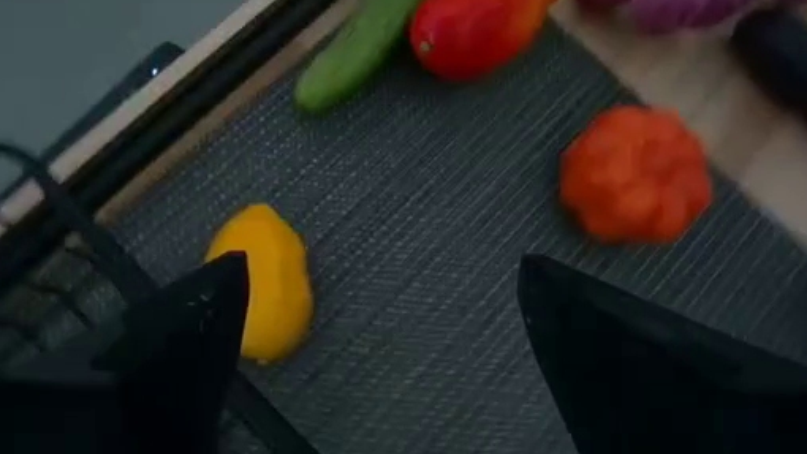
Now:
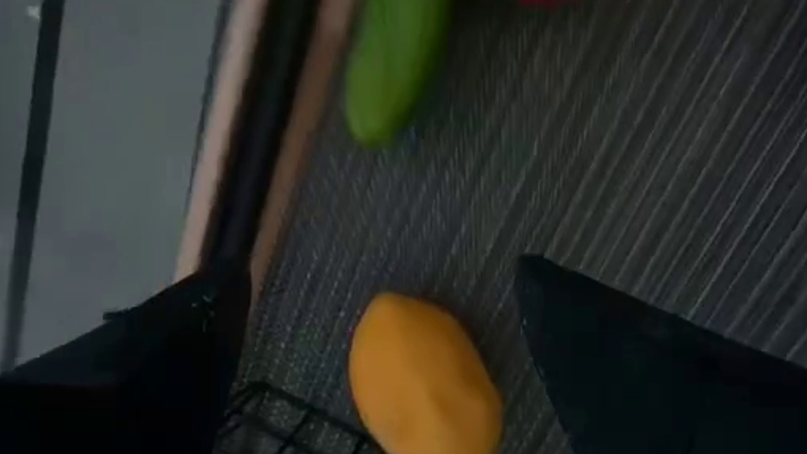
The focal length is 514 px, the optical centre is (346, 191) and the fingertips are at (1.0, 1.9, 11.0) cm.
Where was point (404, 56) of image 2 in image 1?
[352, 66]
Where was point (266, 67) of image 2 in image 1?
[257, 36]
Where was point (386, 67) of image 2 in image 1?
[337, 69]
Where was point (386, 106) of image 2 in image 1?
[327, 89]
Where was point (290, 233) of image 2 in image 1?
[202, 152]
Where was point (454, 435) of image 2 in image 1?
[282, 309]
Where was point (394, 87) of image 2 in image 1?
[337, 82]
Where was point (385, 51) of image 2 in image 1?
[340, 60]
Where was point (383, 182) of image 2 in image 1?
[289, 148]
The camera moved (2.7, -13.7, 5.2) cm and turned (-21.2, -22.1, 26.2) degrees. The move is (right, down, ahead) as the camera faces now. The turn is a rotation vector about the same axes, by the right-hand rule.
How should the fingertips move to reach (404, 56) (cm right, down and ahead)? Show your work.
Match in image 1: (352, 66)
Lens distortion: small
With the camera's turn undone = (352, 66) rotated by (21.2, 22.1, -26.2) degrees = (452, -217)
Parallax in y = -217 - 56 = -273 px
Pixels from centre = -217 - 191 = -408 px
Depth = (focal length * move down - pixels from centre * move ahead) / parallax = (514 * (-13.7) - (-408) * 5.2) / (-273) = (-7041.8 - (-2121.6)) / (-273) = -4920.2 / (-273) = 18.0 cm
Right of the camera = (x - centre x) * depth / focal length = (404 - 346) * 18.0 / 514 = 2.0 cm
Down from the camera = (y - centre y) * depth / focal length = (56 - 191) * 18.0 / 514 = -4.7 cm
From the fingertips = (right, down, depth) - fingertips = (2.0, -4.7, 18.0) - (1.0, 1.9, 11.0) = (1.0, -6.6, 7.0) cm
Between the fingers? no
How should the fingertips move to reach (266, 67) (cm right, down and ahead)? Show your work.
Match in image 1: (257, 36)
Lens distortion: small
With the camera's turn undone = (257, 36) rotated by (21.2, 22.1, -26.2) degrees = (336, -176)
Parallax in y = -176 - 67 = -243 px
Pixels from centre = -176 - 191 = -367 px
Depth = (focal length * move down - pixels from centre * move ahead) / parallax = (514 * (-13.7) - (-367) * 5.2) / (-243) = (-7041.8 - (-1908.4)) / (-243) = -5133.4 / (-243) = 21.1 cm
Right of the camera = (x - centre x) * depth / focal length = (266 - 346) * 21.1 / 514 = -3.3 cm
Down from the camera = (y - centre y) * depth / focal length = (67 - 191) * 21.1 / 514 = -5.1 cm
From the fingertips = (right, down, depth) - fingertips = (-3.3, -5.1, 21.1) - (1.0, 1.9, 11.0) = (-4.3, -7.0, 10.1) cm
Between the fingers? no
